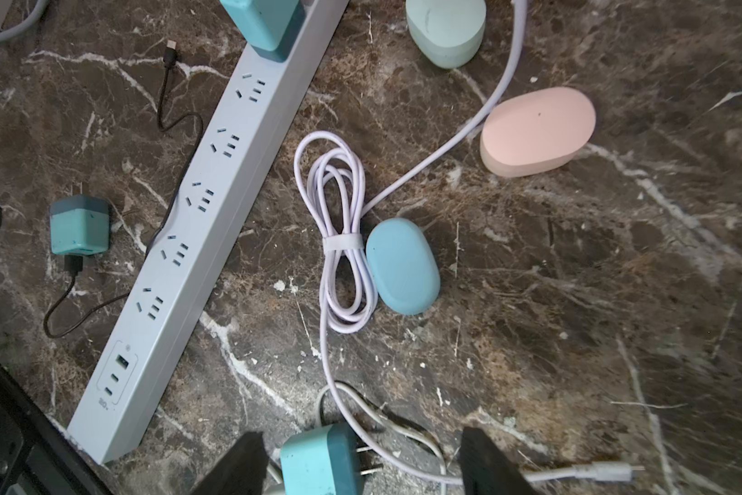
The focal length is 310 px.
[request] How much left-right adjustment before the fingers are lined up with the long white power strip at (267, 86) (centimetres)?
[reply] 7.1 to the left
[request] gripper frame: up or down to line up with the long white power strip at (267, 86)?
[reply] up
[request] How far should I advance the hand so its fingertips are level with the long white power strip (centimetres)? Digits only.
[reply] 19.2
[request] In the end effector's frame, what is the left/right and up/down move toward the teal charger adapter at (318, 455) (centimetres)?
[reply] 2.7 to the left / 8.7 down
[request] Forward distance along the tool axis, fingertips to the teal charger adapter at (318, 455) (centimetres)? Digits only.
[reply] 5.7
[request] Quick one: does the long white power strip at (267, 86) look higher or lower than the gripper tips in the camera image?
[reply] higher
